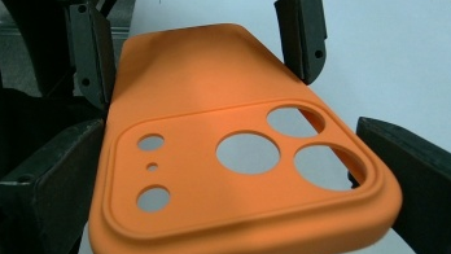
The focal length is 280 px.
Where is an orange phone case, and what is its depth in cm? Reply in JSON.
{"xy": [204, 83], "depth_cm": 10.0}
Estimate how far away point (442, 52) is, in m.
0.353
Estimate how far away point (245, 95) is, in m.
0.101
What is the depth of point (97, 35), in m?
0.095
